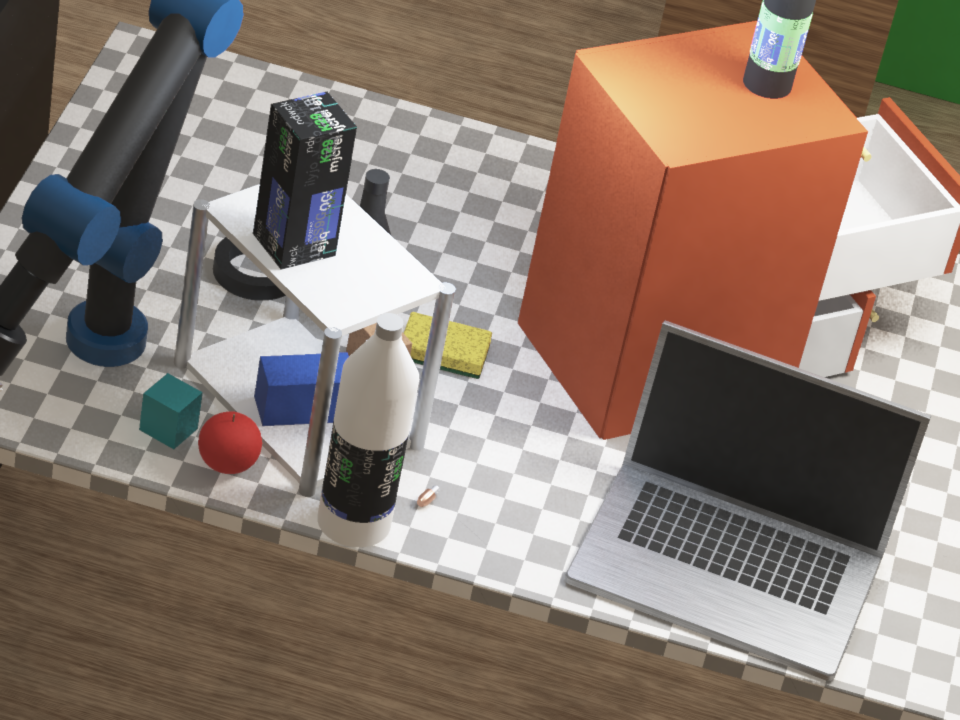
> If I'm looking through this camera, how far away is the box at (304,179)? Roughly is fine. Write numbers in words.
twelve feet
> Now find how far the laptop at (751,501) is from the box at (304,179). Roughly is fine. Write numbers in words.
two feet
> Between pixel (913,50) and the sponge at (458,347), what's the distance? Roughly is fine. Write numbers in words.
seven feet
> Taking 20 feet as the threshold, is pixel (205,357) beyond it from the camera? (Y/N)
N
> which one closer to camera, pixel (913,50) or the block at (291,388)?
the block at (291,388)
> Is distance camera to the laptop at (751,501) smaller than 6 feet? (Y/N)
N
